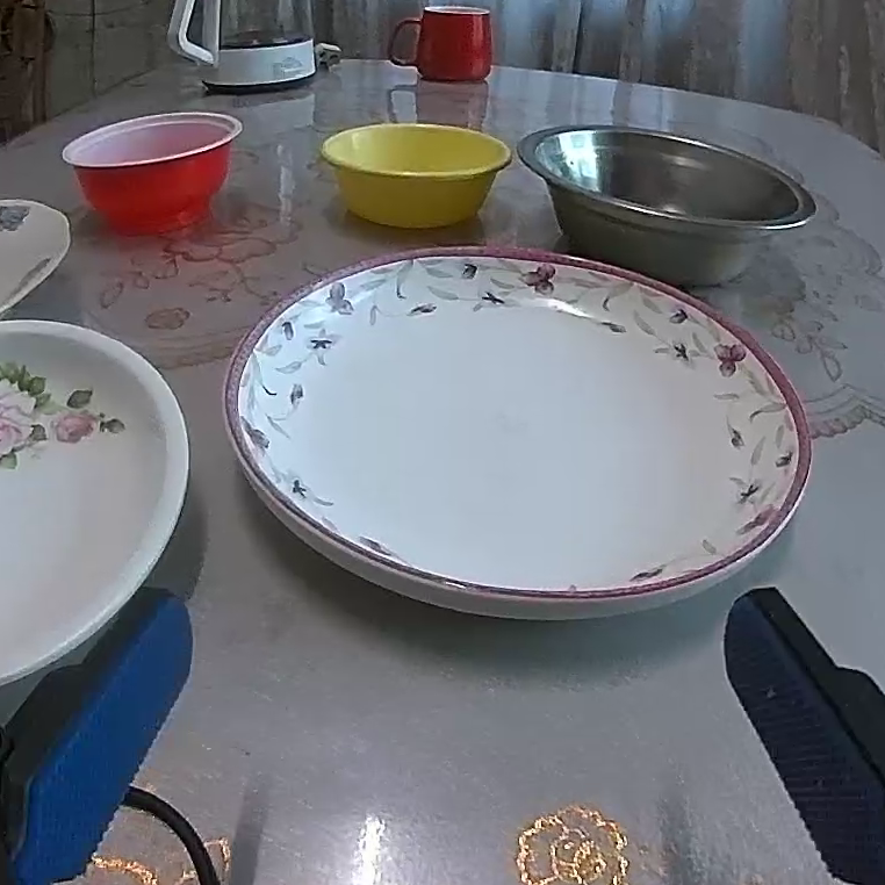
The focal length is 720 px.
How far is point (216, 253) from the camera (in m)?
0.365
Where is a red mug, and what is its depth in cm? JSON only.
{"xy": [455, 35], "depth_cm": 73.6}
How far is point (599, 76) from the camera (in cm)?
181.1
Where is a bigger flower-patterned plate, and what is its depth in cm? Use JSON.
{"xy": [487, 429], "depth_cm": 24.7}
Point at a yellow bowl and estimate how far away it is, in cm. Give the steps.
Position in the image: (390, 193)
Edge pixels: (337, 176), (495, 176)
Size in the image = 495 − 337 = 158 px
Real size ≈ 8.7 cm
Distance = focal length × real size ÷ size in the image = 720 × 8.7 ÷ 158 = 39.6 cm
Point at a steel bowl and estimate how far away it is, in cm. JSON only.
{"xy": [610, 208], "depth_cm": 32.4}
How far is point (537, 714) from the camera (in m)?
0.163
